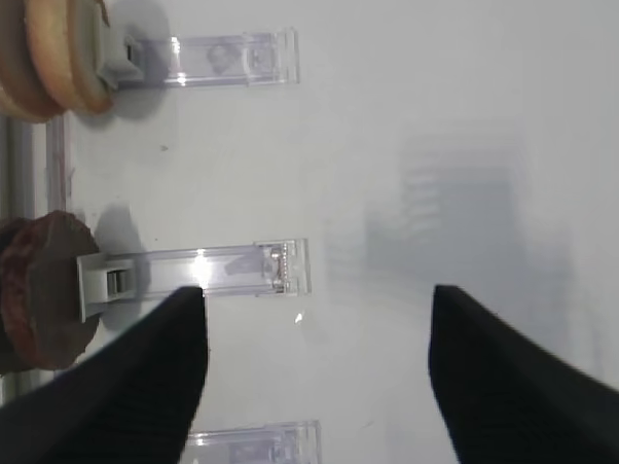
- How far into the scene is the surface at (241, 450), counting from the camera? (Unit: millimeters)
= 355
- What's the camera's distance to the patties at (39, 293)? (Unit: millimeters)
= 273
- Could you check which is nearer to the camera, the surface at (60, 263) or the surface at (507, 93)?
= surface at (60, 263)
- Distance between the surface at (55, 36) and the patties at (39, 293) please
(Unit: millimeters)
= 135
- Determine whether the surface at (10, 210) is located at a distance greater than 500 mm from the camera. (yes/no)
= No
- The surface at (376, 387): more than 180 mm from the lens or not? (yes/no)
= Yes
